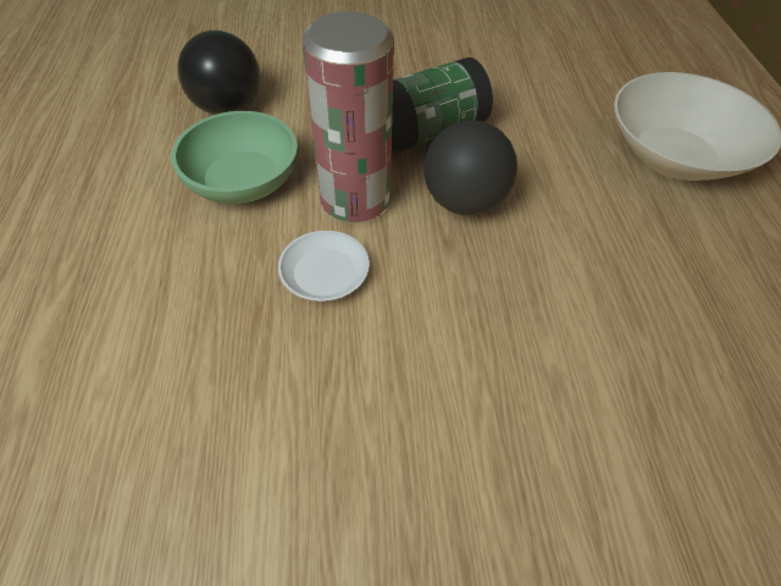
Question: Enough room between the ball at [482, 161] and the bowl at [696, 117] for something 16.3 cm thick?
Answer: no

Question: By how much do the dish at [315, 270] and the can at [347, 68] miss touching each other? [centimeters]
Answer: 1.6 cm

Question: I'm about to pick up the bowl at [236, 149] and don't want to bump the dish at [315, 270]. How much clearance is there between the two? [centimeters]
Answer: 4.5 cm

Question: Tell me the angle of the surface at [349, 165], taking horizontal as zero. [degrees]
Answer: 90 deg

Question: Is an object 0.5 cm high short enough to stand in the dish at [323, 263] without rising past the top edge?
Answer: yes

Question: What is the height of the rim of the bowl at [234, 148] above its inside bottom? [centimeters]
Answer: 2.5 cm

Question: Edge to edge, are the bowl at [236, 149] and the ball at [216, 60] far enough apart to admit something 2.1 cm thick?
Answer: no

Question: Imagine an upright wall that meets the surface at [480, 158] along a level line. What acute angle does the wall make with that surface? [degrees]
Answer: 53 deg

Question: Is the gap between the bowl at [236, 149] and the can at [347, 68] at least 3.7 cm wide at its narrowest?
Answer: no

